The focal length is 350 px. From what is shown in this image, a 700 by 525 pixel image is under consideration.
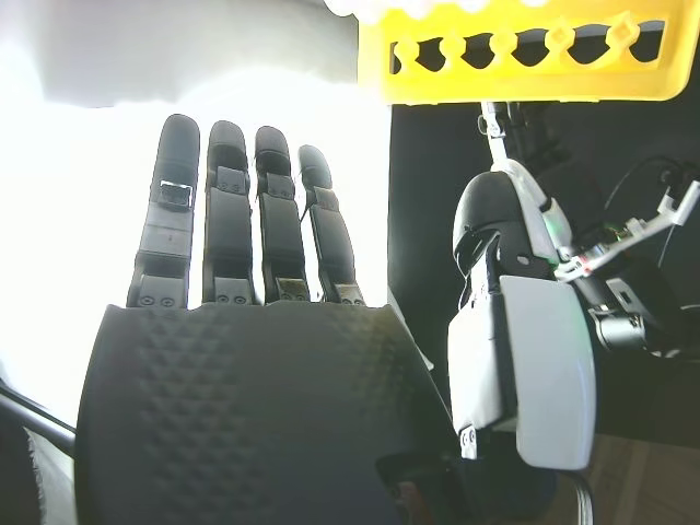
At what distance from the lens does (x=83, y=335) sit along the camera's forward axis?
0.370 metres

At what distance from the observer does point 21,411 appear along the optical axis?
365 mm

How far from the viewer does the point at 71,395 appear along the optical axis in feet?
1.254

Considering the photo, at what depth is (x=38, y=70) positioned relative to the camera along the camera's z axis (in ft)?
0.910

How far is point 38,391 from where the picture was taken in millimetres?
363

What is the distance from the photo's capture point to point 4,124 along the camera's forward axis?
0.275 meters

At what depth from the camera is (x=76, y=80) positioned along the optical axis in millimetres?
298
